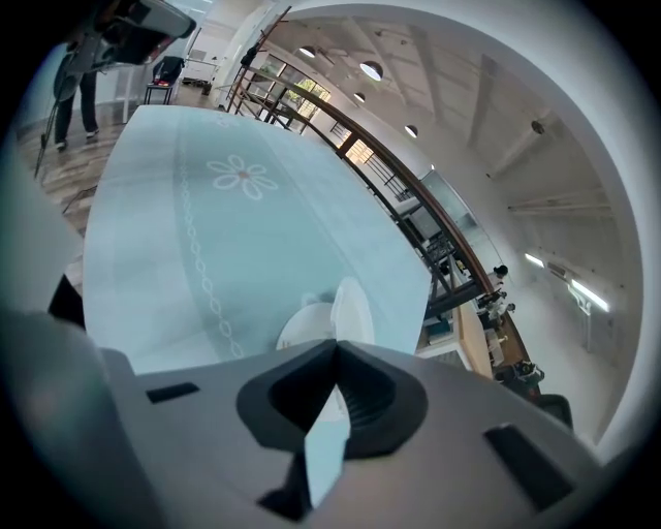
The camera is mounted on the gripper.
What's the depth of the spot at pixel (396, 184) in this frame? I need it in feet. Return JSON.
Answer: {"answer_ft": 19.8}
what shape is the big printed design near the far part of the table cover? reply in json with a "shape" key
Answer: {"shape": "flower"}
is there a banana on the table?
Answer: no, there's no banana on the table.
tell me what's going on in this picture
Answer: a gripper is over a table with a pale blue patterned cover and a couple of whitish rounded items, inside a big white room with railings and ceiling lamps.
